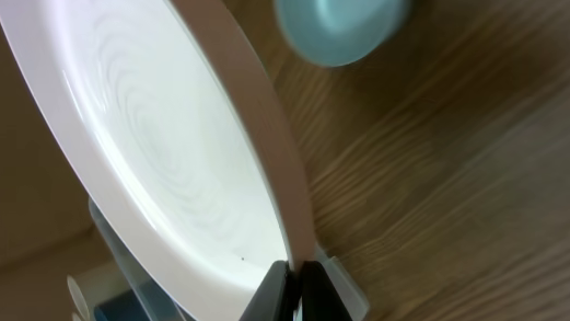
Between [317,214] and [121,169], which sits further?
[317,214]

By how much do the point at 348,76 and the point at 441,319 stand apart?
0.26 meters

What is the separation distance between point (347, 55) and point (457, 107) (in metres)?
0.10

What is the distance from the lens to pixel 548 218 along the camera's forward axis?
0.26 meters

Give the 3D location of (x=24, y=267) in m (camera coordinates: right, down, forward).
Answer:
(-0.664, 0.273, 0.920)

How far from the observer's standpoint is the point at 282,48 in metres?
0.38

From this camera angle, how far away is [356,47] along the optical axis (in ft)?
1.05

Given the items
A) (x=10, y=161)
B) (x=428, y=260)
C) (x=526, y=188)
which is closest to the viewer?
(x=526, y=188)

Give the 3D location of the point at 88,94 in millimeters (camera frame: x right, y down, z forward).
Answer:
(-109, -37, 198)

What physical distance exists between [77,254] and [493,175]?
3.446ft

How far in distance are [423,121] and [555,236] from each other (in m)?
0.13

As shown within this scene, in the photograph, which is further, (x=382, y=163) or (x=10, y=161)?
(x=10, y=161)

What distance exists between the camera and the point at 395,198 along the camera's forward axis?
1.123 feet

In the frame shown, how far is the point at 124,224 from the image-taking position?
21.3 centimetres

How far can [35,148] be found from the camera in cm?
65.2

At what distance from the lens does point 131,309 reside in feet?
2.02

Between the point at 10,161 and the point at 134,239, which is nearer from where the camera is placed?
the point at 134,239

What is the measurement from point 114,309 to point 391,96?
573 millimetres

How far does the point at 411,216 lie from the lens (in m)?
0.34

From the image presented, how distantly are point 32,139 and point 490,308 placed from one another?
724mm

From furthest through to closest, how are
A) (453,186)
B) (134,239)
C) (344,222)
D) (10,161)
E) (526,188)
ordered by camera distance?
1. (10,161)
2. (344,222)
3. (453,186)
4. (526,188)
5. (134,239)

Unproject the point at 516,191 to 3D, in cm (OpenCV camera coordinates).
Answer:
(17.9, 2.4, 26.8)

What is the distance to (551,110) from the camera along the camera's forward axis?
238 mm
